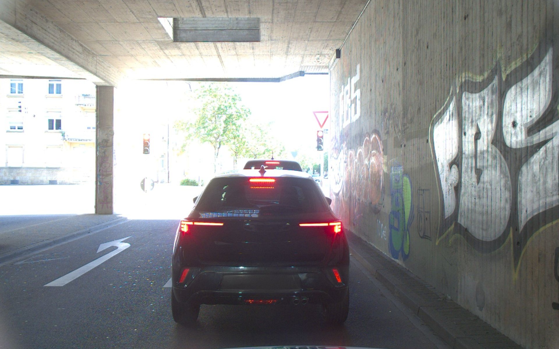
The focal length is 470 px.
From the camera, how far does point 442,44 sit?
19.3ft

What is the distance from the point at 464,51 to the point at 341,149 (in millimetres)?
8273

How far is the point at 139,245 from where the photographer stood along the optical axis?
9694 millimetres

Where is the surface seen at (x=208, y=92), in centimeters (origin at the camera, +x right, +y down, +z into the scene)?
(-868, -877, 5417)

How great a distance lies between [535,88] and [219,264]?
3.05m

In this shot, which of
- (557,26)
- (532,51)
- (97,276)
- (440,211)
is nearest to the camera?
(557,26)

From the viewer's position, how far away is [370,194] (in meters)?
9.93

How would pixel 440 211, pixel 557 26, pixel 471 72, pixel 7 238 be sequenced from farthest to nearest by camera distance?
pixel 7 238, pixel 440 211, pixel 471 72, pixel 557 26

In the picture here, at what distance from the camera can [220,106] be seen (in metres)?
55.2

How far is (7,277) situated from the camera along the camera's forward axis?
6.67 metres

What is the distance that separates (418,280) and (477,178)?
1969 mm

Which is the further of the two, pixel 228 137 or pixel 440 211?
pixel 228 137

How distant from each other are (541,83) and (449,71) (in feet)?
6.40

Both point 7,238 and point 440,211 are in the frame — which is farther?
point 7,238

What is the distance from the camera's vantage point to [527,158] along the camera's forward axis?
4019 mm

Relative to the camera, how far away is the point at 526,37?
13.2ft

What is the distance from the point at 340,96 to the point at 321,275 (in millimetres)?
9735

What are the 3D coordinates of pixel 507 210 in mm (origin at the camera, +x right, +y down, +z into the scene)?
(2061, 343, 4335)

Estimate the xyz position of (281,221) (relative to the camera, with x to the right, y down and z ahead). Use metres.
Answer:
(-0.02, 0.44, 4.29)

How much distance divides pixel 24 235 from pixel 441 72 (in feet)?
30.0

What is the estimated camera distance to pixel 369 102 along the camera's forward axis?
32.8ft

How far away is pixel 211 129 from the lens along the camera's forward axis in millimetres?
54243

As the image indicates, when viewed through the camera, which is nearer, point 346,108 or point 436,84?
point 436,84
